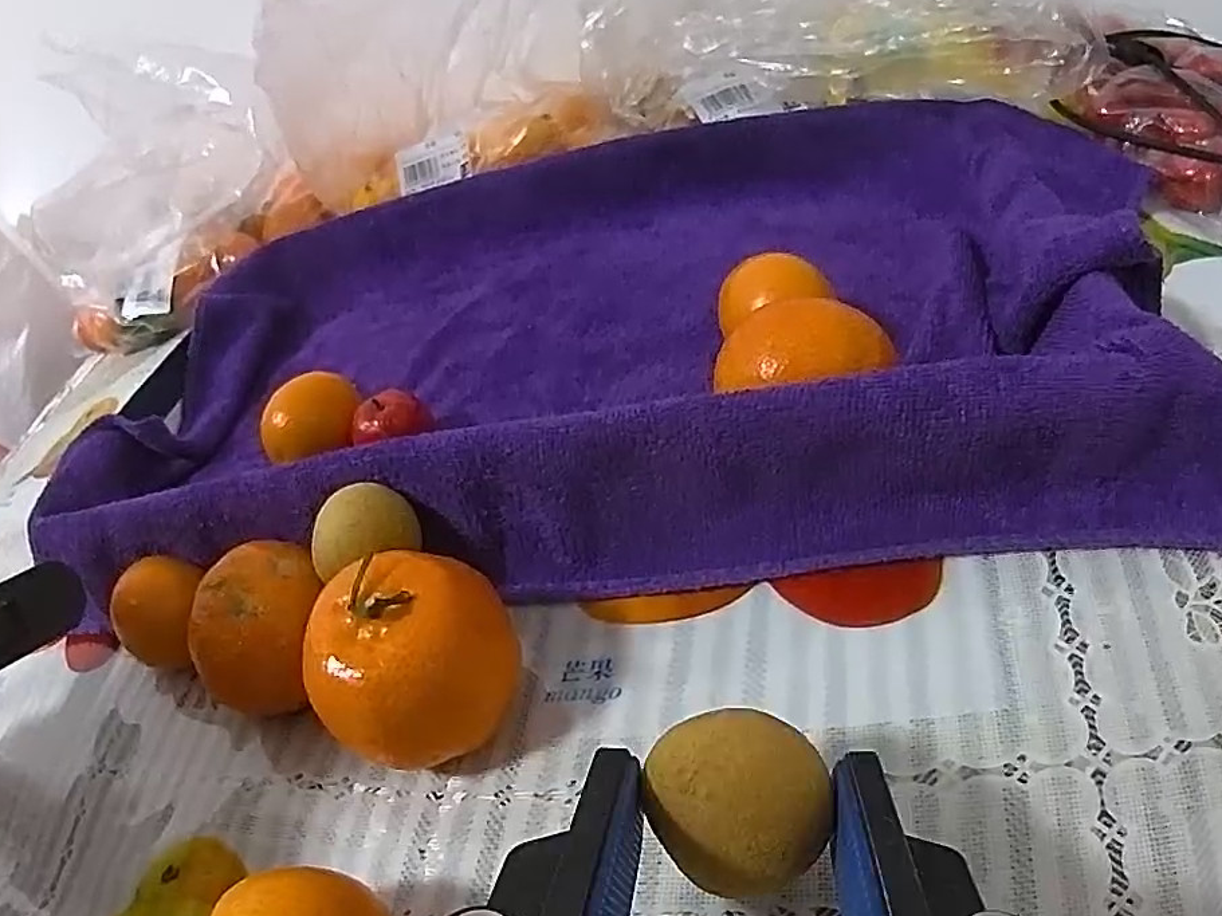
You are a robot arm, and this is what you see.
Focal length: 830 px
For a 5 cm opening, is the small tan round fruit narrow enough? Write 1 for yes and 0 for no. -> 1
What distance is the small tan round fruit from the camera at? -> 10.6 cm
